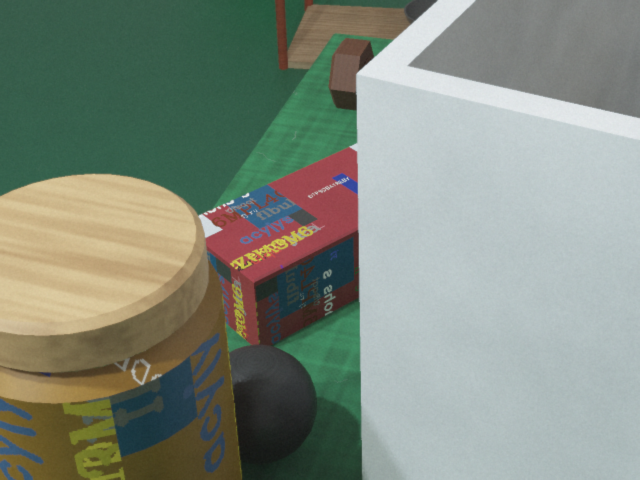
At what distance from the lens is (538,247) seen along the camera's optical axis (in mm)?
251

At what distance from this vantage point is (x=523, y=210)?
0.248m

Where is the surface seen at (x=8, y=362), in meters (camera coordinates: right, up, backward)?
(-0.071, -0.028, -0.258)

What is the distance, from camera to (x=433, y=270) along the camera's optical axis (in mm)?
270

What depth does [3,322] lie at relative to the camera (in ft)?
0.830

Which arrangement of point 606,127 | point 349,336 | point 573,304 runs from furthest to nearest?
point 349,336
point 573,304
point 606,127

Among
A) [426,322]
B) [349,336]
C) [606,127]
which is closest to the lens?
[606,127]

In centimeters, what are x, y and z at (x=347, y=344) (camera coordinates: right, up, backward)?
(1.1, -4.0, -43.4)

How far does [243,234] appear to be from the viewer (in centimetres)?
43.5

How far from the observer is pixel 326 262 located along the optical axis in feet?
1.421

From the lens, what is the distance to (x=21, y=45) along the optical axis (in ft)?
6.645

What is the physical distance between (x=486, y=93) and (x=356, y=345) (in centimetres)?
20.6

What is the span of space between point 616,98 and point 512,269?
21.3cm

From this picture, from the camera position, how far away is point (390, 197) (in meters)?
0.265

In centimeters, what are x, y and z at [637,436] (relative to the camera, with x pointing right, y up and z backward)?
(7.5, -4.6, -26.6)

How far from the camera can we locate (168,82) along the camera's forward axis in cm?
189.3

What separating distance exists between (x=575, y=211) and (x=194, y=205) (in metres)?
1.372

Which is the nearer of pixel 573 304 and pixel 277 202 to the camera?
pixel 573 304

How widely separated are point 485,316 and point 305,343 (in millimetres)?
173

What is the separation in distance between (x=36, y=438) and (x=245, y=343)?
0.571 ft

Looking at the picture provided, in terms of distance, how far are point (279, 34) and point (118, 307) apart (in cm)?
166.3

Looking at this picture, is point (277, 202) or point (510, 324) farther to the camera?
point (277, 202)
